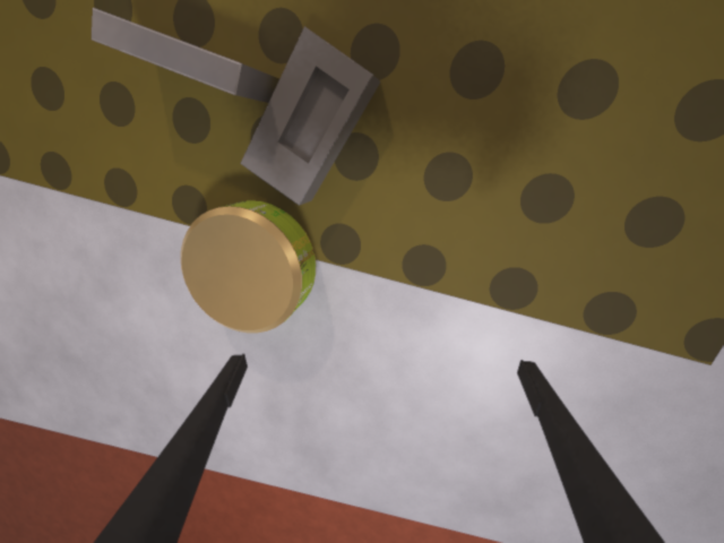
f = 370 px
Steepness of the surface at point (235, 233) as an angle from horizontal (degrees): 0
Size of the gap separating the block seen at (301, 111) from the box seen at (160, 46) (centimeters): 0.6
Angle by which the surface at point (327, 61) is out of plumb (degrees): 90
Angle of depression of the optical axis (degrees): 67
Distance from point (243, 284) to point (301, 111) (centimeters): 11.0
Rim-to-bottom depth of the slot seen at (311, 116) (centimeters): 0.7
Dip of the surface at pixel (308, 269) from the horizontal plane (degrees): 90
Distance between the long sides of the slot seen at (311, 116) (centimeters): 2.2
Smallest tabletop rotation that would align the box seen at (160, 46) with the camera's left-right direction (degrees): 20
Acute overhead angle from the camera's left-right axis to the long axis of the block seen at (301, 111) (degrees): 57
